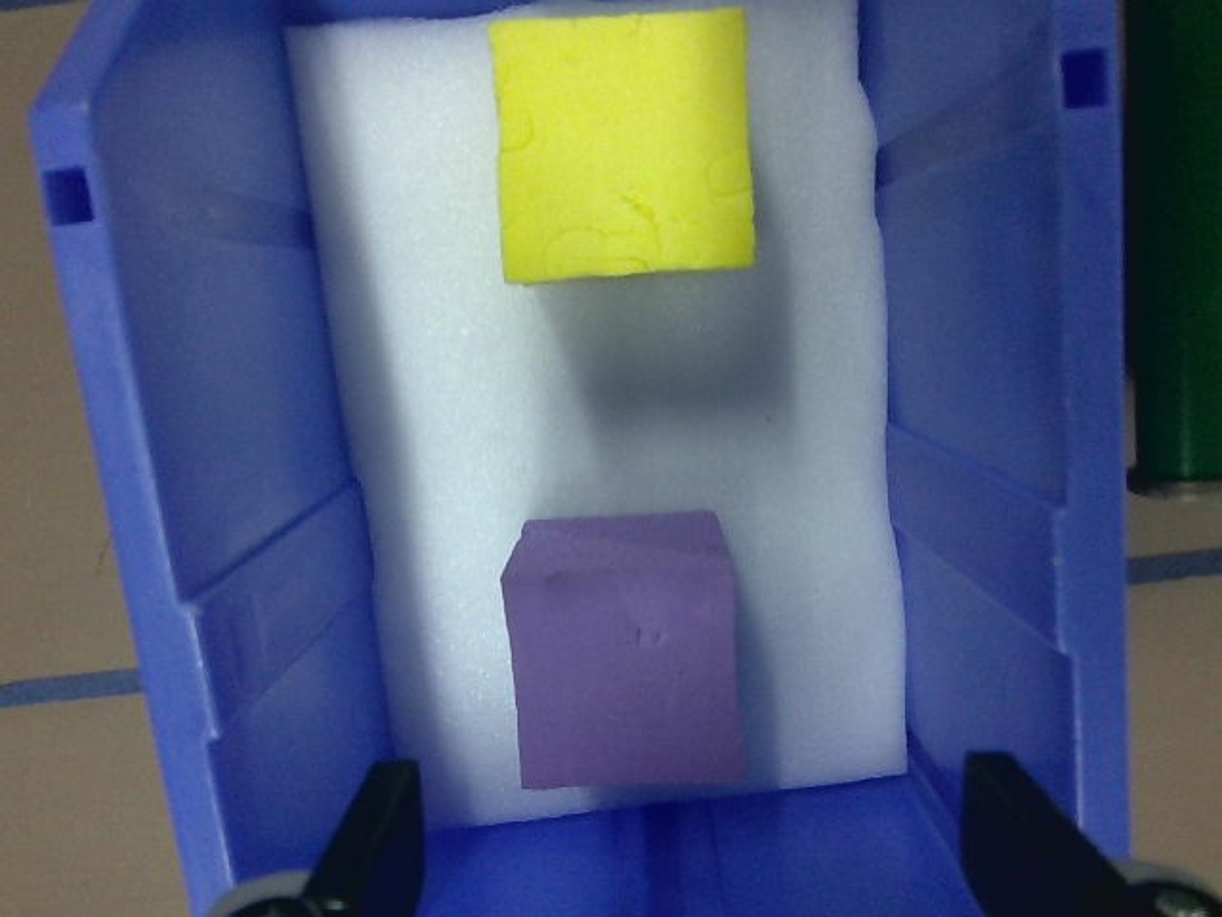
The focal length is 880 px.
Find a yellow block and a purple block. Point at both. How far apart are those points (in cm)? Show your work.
Yellow block: pixel (621, 140), depth ~ 20.6 cm
Purple block: pixel (625, 652), depth ~ 22.4 cm
Gap in the image plane ~ 12.3 cm
Depth gap = 22.4 - 20.6 = 1.8 cm
Distance = sqrt(gap in the image plane**2 + depth gap**2) = sqrt(12.3**2 + 1.8**2) = 12.4 cm
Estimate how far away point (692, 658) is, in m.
0.22
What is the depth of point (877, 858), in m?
0.27
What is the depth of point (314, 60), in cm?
25.5
